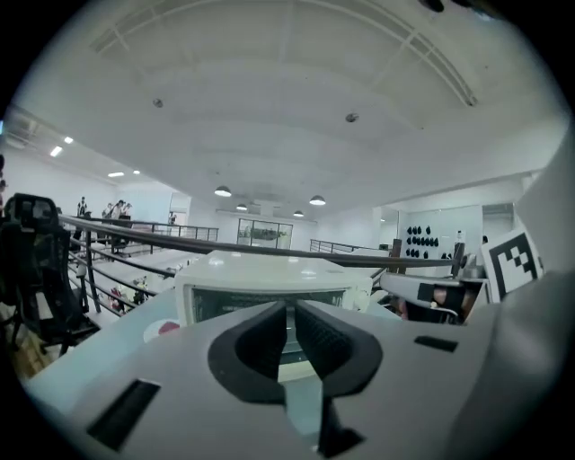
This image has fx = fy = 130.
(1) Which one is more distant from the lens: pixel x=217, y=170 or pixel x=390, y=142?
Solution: pixel x=217, y=170
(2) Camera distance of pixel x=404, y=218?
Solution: 3.60 meters
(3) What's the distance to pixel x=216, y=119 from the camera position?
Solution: 2.15 meters
